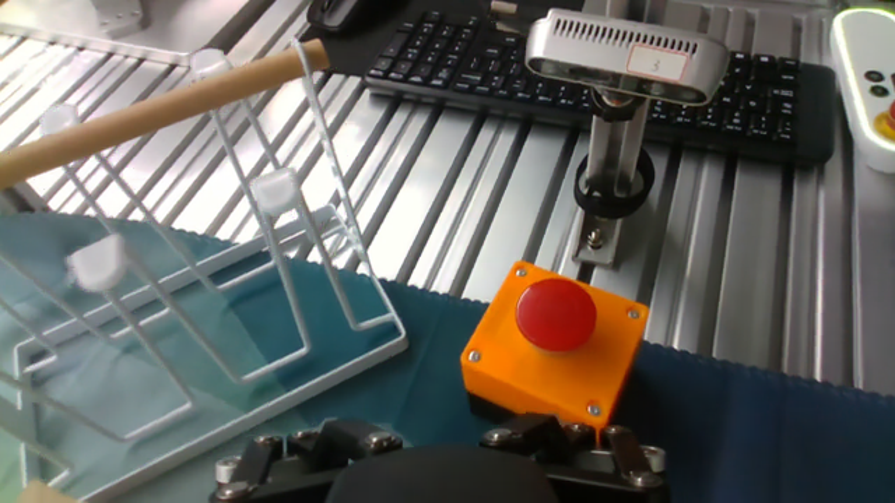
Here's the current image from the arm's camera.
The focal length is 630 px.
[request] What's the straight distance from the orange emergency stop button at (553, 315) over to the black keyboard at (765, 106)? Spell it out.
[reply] Twenty-nine centimetres.
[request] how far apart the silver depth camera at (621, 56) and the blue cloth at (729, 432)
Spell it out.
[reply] Twenty-two centimetres.
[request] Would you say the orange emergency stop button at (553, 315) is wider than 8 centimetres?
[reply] No.
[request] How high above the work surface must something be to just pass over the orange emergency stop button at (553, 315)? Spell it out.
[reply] Nine centimetres.
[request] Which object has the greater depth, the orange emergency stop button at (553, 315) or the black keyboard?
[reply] The black keyboard.
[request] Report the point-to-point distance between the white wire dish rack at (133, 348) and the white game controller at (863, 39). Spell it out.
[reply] Sixty centimetres.
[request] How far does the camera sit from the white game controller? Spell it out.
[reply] Fifty-one centimetres.
